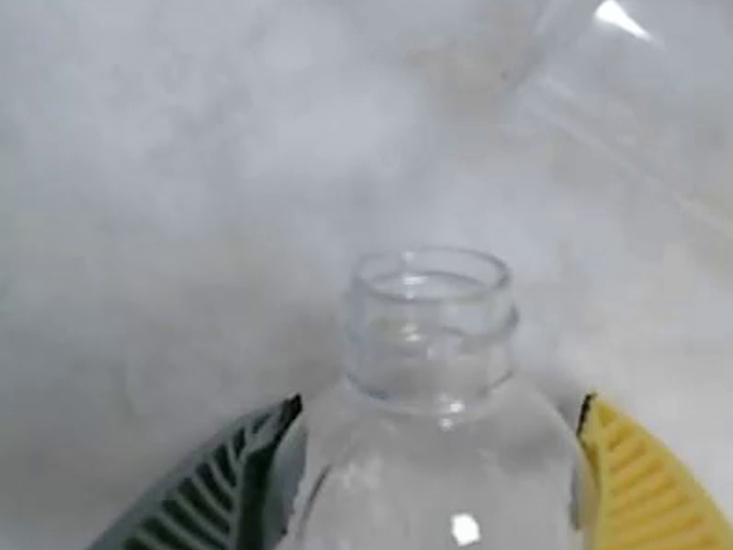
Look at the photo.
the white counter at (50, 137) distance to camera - 0.125 metres
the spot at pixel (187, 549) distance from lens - 0.117 metres
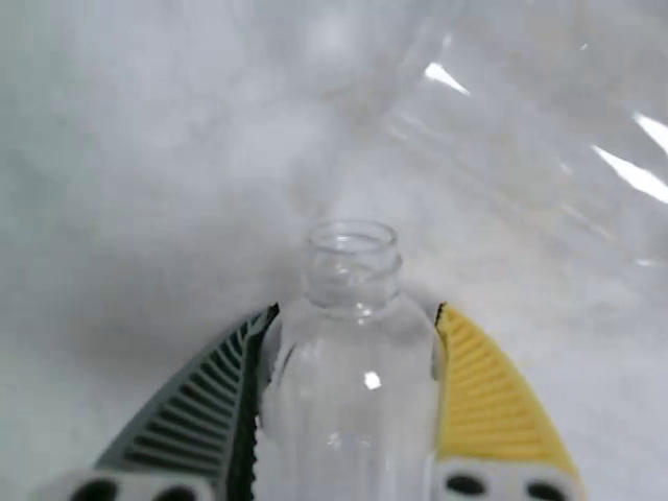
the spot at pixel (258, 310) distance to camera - 0.131 metres
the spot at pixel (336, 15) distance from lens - 0.108 metres
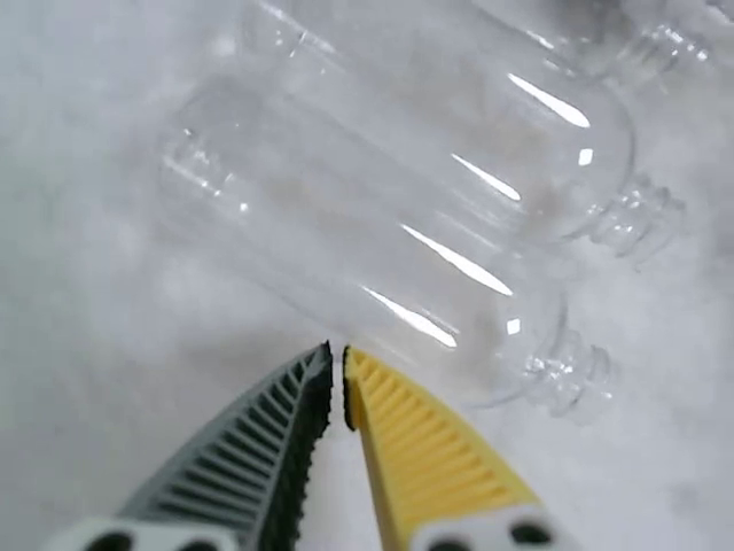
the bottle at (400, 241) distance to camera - 0.163 metres
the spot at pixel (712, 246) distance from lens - 0.165 metres
